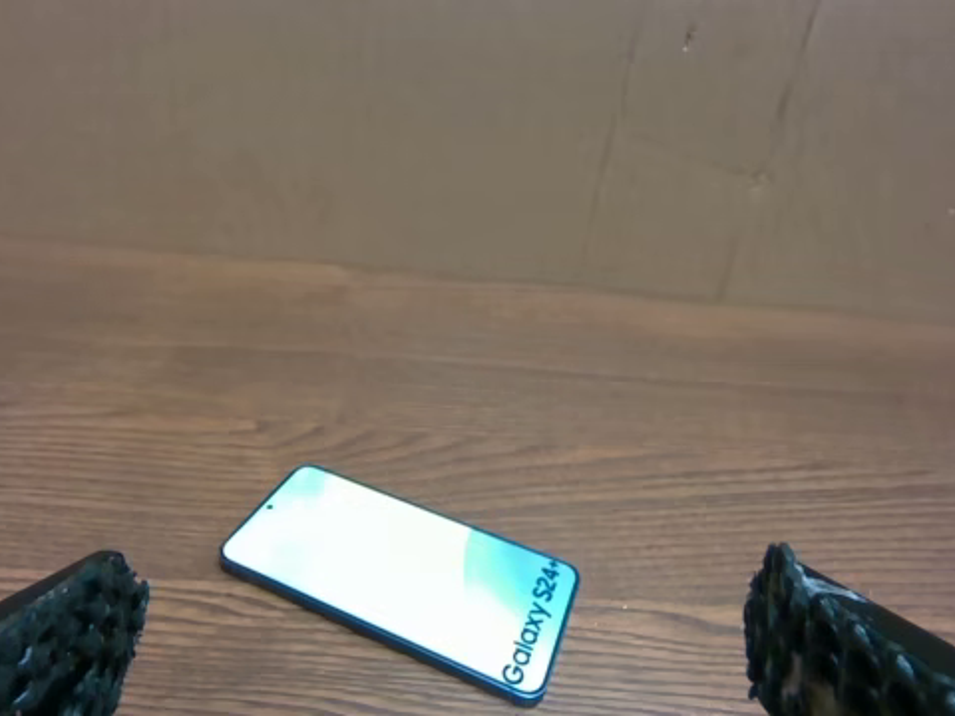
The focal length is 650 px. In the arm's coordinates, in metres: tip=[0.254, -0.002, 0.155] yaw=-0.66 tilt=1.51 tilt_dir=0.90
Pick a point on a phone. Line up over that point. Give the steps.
Phone: pixel (462, 597)
Spot straight below the gripper: below the picture
Offset right in the picture ≈ 0.024 m
Offset up in the picture ≈ 0.132 m
Picture right, in the arm's axes = (cos(yaw), sin(yaw)) = (cos(-0.66), sin(-0.66)) = (0.790, -0.613)
Picture up, in the arm's axes = (-sin(yaw), cos(yaw)) = (0.613, 0.790)
Move = offset right × picture right + offset up × picture up = 0.024 × (0.790, -0.613) + 0.132 × (0.613, 0.790) = (0.100, 0.090) m
Target = tip + move = (0.254, -0.002) + (0.100, 0.090) = (0.354, 0.088) m
Distance to move = √(0.100² + 0.090²) = 0.135 m
Lined up to begin with (within 0.02 m)? 0.135 ≥ 0.02, so no
